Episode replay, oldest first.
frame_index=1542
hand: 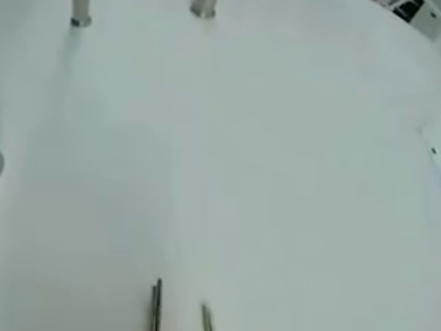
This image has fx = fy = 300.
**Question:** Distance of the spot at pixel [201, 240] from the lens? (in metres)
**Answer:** roughly 0.157 meters

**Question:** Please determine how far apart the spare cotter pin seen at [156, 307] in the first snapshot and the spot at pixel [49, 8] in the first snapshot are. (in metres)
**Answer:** roughly 0.276 meters

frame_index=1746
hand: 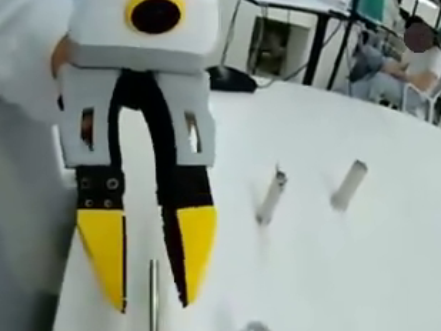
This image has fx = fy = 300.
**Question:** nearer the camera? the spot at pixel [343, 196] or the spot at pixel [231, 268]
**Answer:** the spot at pixel [231, 268]

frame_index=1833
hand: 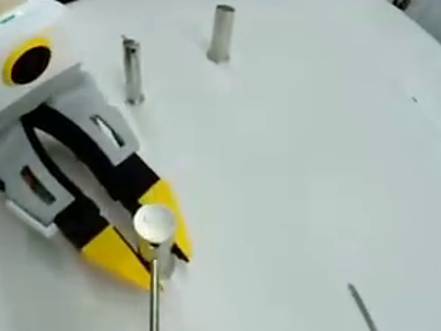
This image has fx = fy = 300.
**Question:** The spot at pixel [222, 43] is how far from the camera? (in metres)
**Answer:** roughly 0.310 meters

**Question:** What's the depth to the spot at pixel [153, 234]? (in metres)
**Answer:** roughly 0.128 meters

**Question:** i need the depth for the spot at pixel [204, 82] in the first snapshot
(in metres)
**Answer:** roughly 0.222 meters

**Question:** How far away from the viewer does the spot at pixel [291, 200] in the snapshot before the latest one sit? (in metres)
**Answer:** roughly 0.353 meters

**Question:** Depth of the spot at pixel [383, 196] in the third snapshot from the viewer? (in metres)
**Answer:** roughly 0.260 meters

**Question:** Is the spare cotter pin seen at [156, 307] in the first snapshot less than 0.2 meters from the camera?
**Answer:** yes

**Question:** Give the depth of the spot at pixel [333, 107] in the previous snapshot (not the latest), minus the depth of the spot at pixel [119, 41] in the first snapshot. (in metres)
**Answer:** 0.368 meters

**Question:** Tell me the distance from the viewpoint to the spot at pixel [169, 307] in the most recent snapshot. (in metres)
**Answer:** roughly 0.167 meters

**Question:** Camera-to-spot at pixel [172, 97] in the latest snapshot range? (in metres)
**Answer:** roughly 0.277 meters

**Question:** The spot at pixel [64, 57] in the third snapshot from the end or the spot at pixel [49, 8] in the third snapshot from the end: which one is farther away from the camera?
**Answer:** the spot at pixel [49, 8] in the third snapshot from the end

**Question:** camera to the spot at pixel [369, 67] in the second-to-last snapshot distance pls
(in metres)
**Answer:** roughly 1.893 meters

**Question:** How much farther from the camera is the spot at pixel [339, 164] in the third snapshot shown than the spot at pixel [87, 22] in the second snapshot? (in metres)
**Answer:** 0.149 meters

